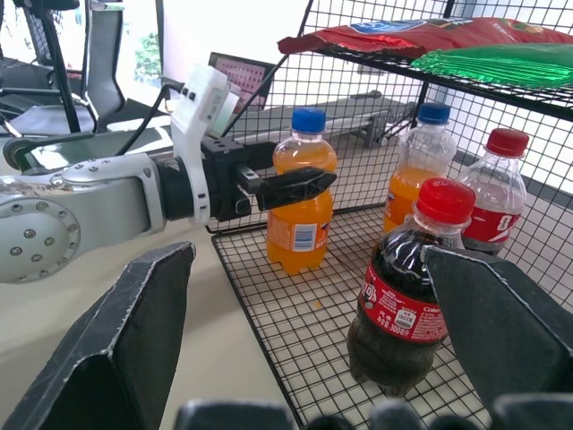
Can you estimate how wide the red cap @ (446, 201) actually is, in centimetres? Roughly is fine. I'd put it at 3cm.
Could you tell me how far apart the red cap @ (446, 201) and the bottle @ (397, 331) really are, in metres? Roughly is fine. Roughly 0.08m.
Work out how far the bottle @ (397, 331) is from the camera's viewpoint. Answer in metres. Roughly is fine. That's 0.22m.
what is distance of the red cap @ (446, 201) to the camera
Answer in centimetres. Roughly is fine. Its depth is about 19cm.
